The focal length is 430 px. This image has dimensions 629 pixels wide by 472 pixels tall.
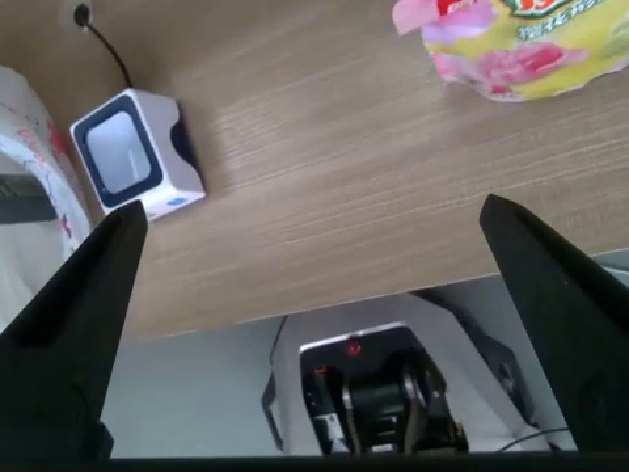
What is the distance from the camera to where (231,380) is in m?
1.286

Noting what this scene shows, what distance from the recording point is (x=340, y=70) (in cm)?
37.6

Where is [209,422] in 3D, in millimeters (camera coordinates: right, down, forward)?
(-333, 587, 1324)

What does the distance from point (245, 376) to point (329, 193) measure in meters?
1.016

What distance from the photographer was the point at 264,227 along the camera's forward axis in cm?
41.1

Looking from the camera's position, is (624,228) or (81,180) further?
(81,180)

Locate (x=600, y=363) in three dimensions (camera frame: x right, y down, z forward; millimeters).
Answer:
(51, 23, 81)

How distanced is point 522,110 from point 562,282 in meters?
0.280

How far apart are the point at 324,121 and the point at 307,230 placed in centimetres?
9.9

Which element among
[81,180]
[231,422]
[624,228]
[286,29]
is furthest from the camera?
[231,422]

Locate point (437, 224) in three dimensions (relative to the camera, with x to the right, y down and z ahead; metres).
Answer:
(0.098, -0.009, 0.356)

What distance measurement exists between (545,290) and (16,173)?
60.6 centimetres

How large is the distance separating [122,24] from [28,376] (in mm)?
499

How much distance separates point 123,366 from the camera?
1.446 metres

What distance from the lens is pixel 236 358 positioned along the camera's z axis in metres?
1.277

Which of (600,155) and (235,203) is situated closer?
(600,155)

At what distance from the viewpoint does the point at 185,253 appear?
1.463 ft

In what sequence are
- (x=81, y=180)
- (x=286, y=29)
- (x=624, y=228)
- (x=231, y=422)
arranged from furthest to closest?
(x=231, y=422) > (x=81, y=180) > (x=286, y=29) > (x=624, y=228)

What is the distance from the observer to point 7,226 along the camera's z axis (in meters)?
0.544

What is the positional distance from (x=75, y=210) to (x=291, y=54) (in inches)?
11.45

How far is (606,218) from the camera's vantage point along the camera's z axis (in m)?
0.318

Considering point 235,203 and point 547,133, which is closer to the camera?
point 547,133

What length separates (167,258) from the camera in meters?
0.455
